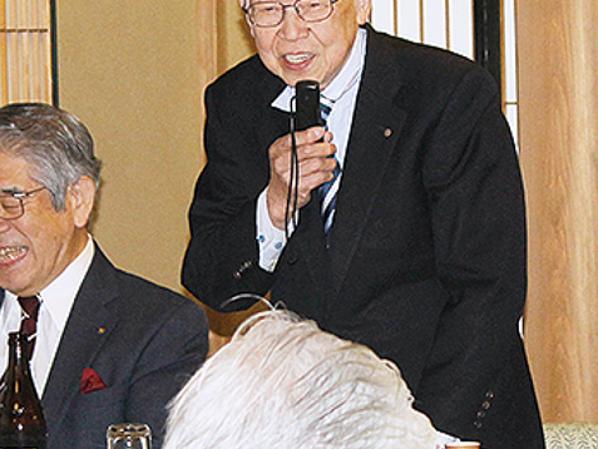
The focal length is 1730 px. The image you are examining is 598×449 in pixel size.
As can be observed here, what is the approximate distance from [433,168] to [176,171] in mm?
2932

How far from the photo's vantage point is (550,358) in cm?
406

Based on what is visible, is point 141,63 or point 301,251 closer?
point 301,251

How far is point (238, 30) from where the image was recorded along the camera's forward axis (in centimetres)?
584

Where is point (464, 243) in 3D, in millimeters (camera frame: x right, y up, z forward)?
(267, -31, 2794)

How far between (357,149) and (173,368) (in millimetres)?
526

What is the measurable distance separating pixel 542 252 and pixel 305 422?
108 inches

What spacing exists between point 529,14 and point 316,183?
1.48 metres

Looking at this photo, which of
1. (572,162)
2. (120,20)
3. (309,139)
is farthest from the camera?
(120,20)

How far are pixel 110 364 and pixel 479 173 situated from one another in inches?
29.3

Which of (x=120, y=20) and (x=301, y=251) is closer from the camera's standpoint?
(x=301, y=251)

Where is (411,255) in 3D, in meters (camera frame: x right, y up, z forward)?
(0.19, -0.05, 2.88)

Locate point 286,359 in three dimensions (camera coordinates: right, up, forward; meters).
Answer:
(-0.01, -0.11, 1.38)

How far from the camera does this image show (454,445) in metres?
2.43

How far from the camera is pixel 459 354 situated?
2771 mm

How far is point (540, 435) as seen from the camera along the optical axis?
9.59 feet

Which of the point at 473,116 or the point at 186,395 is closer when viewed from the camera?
the point at 186,395

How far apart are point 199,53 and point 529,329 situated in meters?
2.05

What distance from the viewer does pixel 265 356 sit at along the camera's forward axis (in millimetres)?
1391

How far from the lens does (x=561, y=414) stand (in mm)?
4010

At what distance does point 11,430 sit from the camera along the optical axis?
8.21 ft

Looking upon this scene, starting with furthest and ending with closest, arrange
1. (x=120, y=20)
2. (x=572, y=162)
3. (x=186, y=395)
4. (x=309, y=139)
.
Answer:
(x=120, y=20) → (x=572, y=162) → (x=309, y=139) → (x=186, y=395)

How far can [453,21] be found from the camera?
612cm
